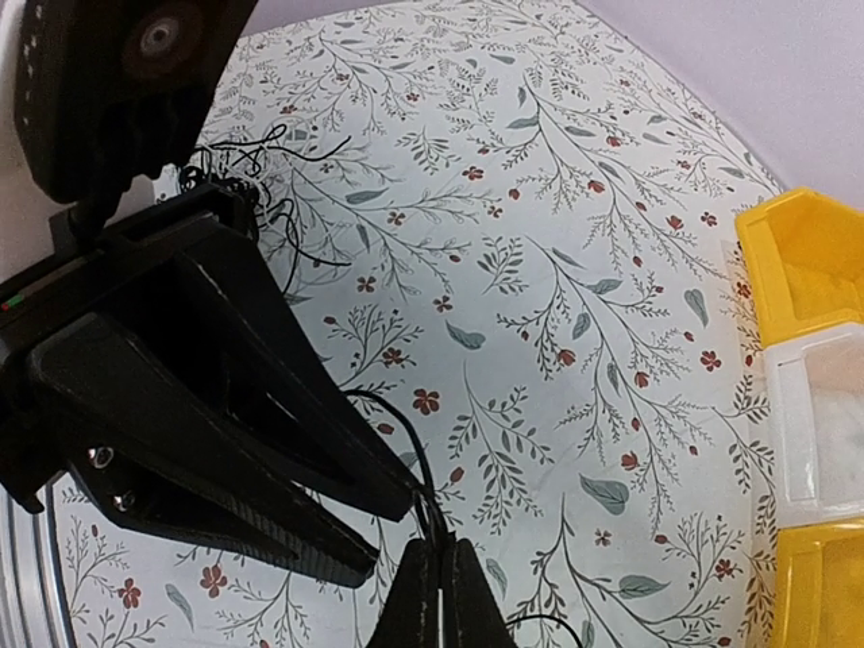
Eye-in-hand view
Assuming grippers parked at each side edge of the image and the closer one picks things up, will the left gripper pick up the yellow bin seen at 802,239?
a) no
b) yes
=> a
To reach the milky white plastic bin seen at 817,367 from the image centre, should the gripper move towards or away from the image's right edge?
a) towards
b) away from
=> a
